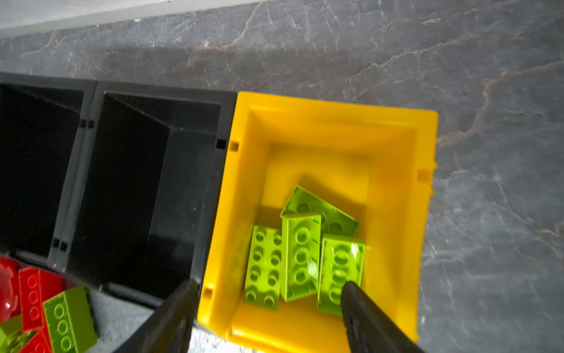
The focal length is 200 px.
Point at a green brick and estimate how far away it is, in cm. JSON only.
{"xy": [300, 226], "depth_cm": 15.6}
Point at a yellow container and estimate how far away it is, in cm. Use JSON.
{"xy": [379, 135], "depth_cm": 13.1}
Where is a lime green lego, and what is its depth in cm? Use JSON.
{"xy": [73, 335], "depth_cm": 20.8}
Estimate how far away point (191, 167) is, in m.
0.22
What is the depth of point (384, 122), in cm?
11.4
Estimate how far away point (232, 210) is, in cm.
12.7
